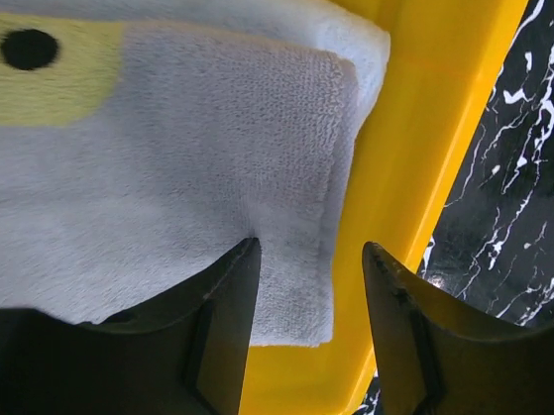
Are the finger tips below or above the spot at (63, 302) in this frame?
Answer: above
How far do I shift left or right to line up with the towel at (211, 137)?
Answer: 32 mm left
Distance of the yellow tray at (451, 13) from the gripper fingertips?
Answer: 106 mm
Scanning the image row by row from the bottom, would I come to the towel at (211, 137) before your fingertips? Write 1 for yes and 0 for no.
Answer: 0
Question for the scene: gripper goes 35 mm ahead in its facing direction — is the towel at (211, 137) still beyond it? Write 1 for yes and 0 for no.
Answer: 0
